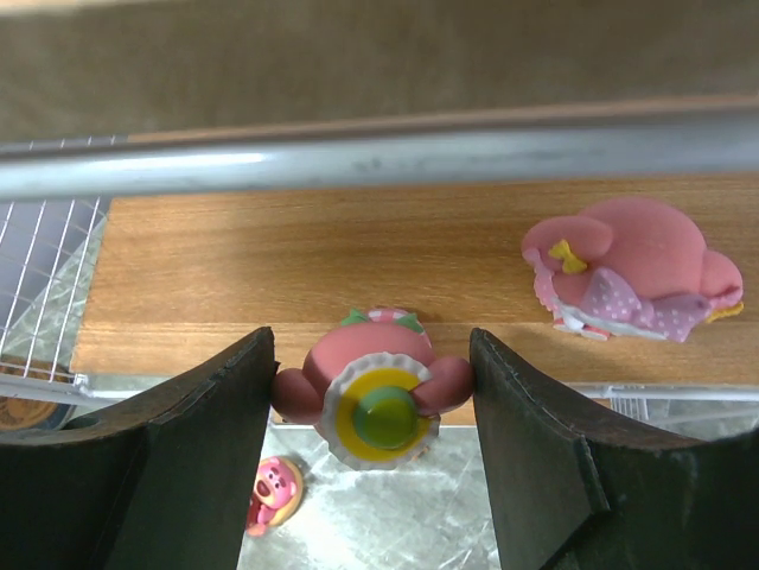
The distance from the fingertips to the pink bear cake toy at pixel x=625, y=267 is 7.6 centimetres.
